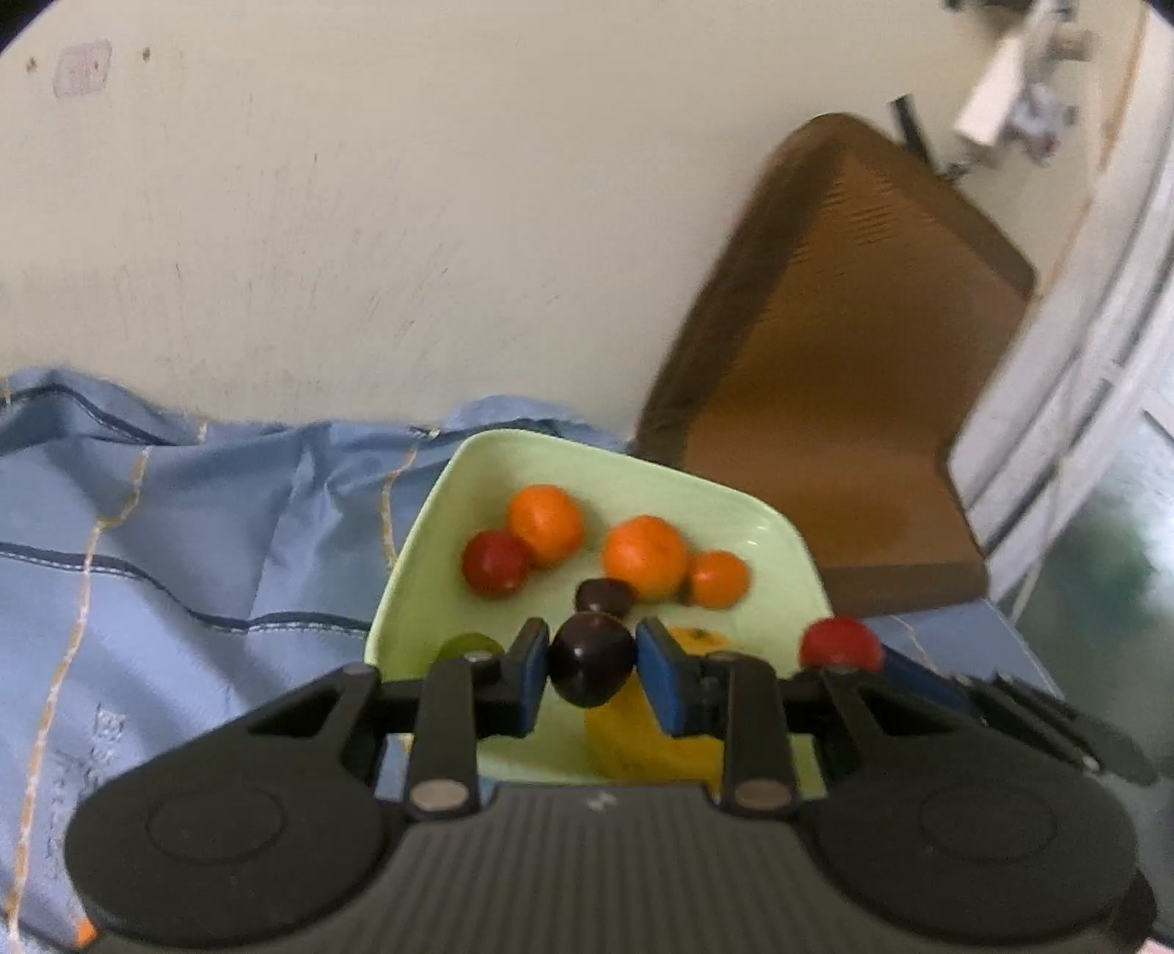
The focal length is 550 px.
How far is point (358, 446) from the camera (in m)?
0.28
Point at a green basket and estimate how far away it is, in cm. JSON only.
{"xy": [412, 580], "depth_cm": 17.9}
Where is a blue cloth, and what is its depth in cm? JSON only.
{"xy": [184, 529], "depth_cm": 20.1}
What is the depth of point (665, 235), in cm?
26.2
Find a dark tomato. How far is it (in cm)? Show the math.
Pixel: (591, 659)
Edge pixels: (565, 699), (616, 617)
Size in the image = sqrt((616 - 565)**2 + (699 - 617)**2) = 97 px
True size ~ 2.7 cm
Distance = focal length * true size / size in the image = 550 * 2.7 / 97 = 15.3 cm
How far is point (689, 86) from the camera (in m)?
0.20
